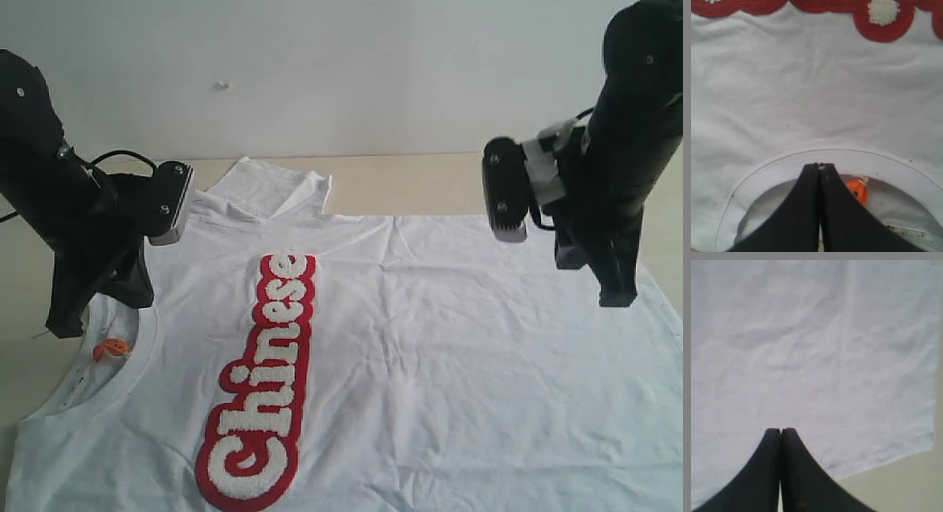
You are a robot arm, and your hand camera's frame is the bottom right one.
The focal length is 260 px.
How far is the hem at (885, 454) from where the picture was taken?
312 mm
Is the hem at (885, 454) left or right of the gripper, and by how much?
Right by 129 mm
